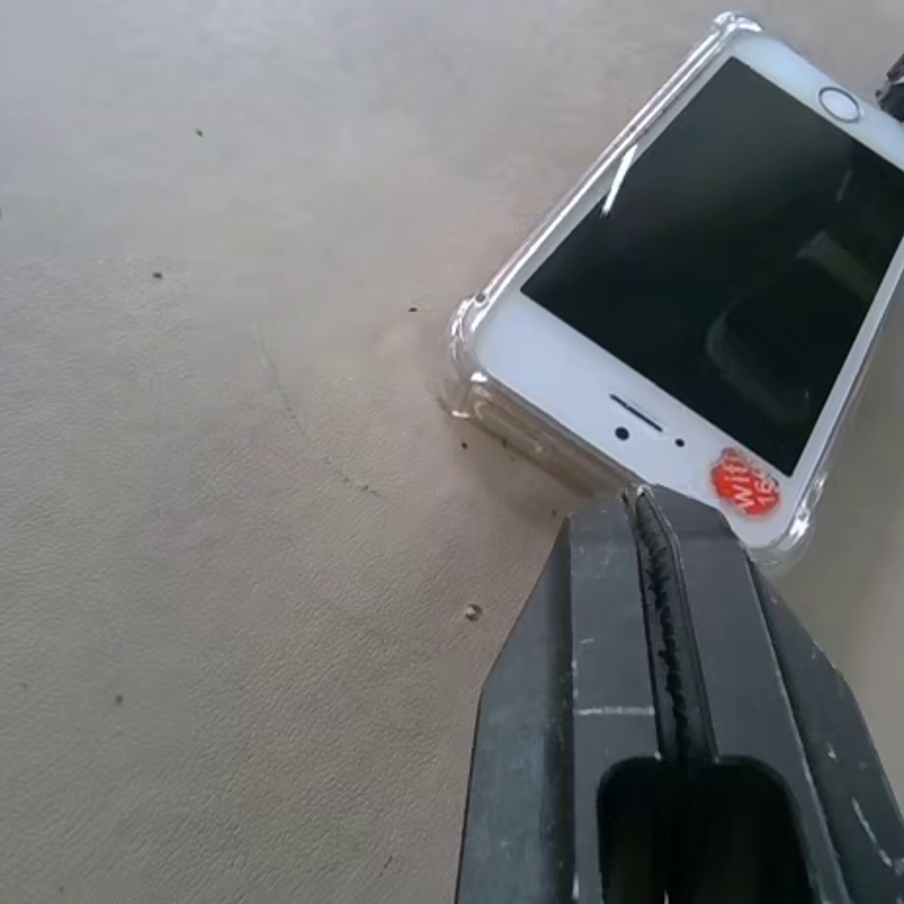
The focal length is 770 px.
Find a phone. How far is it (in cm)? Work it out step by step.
Pixel: (686, 320)
Edge pixels: (566, 198), (874, 339)
Apparent span = sqrt((874 - 566)^2 + (339 - 198)^2) = 339 px
Real span: about 5.8 cm
Depth = focal length * real span / apparent span = 770 * 5.8 / 339 = 13.2 cm
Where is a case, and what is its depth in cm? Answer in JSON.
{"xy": [474, 398], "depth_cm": 10.9}
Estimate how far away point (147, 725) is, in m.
0.082
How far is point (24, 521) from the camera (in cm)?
8.7
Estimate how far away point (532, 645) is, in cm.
6.9
